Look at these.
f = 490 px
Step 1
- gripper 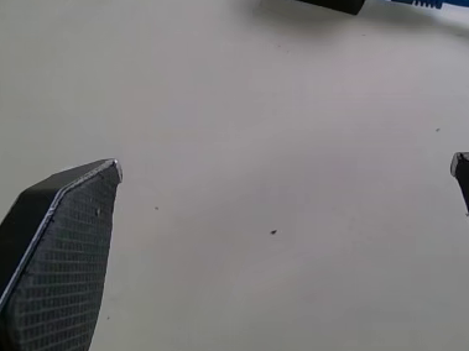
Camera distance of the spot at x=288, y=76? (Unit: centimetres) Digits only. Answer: 18.8
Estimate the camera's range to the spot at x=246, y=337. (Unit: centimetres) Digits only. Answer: 12.8
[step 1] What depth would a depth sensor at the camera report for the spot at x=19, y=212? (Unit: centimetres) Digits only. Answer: 7.3
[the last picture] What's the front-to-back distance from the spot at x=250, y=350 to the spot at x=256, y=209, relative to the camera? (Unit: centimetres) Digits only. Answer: 2.6
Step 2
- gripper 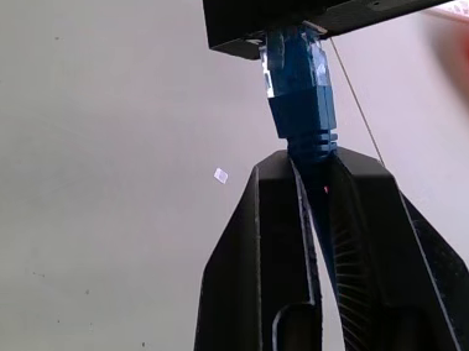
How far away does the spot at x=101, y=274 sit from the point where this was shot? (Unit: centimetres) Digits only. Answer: 16.2
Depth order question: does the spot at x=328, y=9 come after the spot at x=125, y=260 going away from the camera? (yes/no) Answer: no
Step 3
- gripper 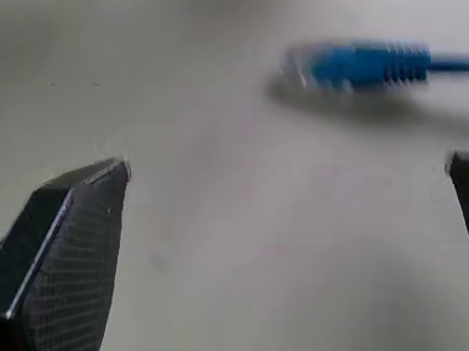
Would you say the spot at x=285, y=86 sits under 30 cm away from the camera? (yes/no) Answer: yes
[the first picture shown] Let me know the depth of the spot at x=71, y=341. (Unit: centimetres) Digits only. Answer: 7.4
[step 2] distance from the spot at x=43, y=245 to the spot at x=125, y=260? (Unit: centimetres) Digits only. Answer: 2.7
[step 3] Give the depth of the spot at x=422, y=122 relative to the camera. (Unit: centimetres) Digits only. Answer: 12.7
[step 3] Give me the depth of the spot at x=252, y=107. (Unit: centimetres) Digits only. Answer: 14.0
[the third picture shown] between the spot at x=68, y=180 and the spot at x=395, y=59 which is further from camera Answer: spot at x=395, y=59
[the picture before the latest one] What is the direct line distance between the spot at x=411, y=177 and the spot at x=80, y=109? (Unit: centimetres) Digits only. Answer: 20.6
